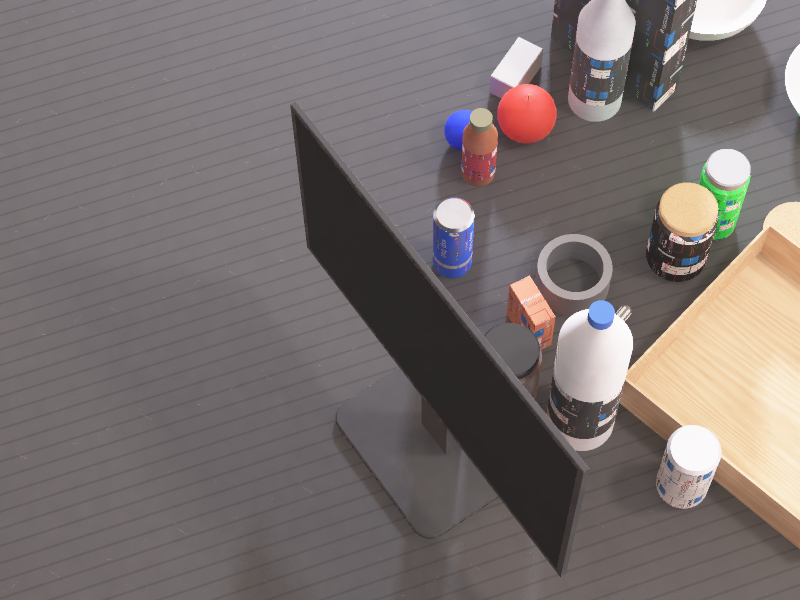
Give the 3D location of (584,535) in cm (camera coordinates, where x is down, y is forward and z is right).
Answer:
(29.6, 223.8, 23.2)

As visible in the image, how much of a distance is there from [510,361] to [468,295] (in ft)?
0.657

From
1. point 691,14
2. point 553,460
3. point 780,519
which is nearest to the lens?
point 553,460

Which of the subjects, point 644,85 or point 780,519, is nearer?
point 780,519

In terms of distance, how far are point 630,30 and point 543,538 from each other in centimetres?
71.5

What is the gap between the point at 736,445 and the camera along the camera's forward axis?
7.506ft

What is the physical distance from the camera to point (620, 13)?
2326 millimetres

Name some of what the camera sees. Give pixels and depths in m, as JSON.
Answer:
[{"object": "can", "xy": [453, 237], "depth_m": 2.300}, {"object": "block", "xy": [516, 67], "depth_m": 2.508}]

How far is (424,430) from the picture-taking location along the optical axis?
2294mm

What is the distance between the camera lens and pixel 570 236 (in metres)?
2.378

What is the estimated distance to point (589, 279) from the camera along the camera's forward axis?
2403 millimetres

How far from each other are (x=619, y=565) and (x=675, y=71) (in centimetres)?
70.8

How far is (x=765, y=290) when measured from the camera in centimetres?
238.9

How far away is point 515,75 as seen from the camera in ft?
8.209

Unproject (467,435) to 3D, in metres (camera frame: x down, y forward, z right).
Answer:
(0.159, 2.091, 0.079)

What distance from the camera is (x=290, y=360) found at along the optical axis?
92.63 inches

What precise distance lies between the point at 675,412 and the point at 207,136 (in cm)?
76.0

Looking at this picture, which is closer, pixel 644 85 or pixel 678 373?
pixel 678 373
